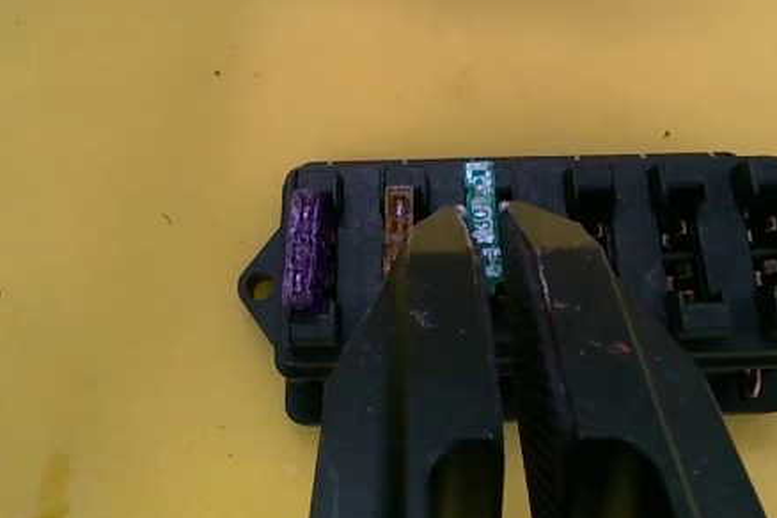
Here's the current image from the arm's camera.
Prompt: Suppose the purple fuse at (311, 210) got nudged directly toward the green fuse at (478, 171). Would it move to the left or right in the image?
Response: right

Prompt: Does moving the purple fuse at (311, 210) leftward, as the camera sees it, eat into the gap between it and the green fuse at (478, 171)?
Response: no

